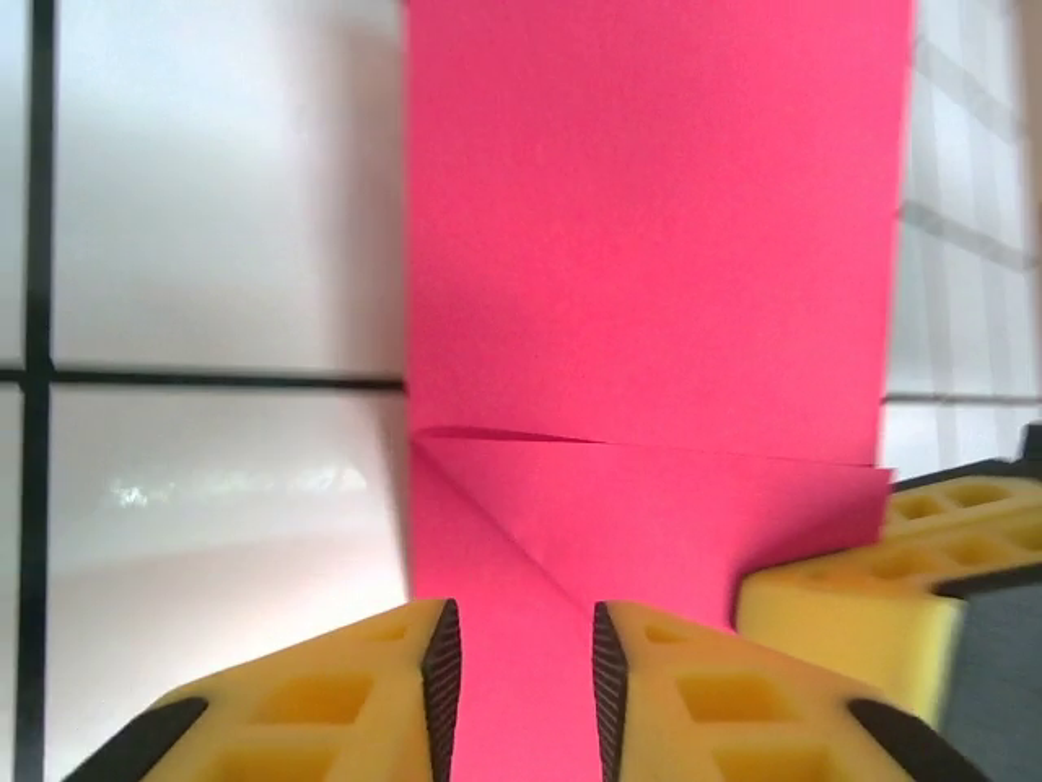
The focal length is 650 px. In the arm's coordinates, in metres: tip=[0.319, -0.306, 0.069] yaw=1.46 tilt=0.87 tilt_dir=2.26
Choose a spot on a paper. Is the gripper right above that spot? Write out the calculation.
Paper: pixel (652, 277)
Spot straight below the gripper: (350, 578)
Gap right in the image ≈ 0.034 m
Gap up in the image ≈ 0.060 m
Image right, in the arm's axes = (cos(yaw), sin(yaw)) = (cos(1.46), sin(1.46)) = (0.111, 0.994)
Image up, in the arm's axes = (-sin(yaw), cos(yaw)) = (-0.994, 0.111)
Move = gap right · image right + gap up · image up = 0.034 · (0.111, 0.994) + 0.060 · (-0.994, 0.111) = (-0.056, 0.040) m
Target = tip + move = (0.319, -0.306) + (-0.056, 0.040) = (0.263, -0.266) m
Length of the move = √((-0.056)² + 0.040²) = 0.069 m
Lined up (within 0.02 m)? 0.069 ≥ 0.02, so no
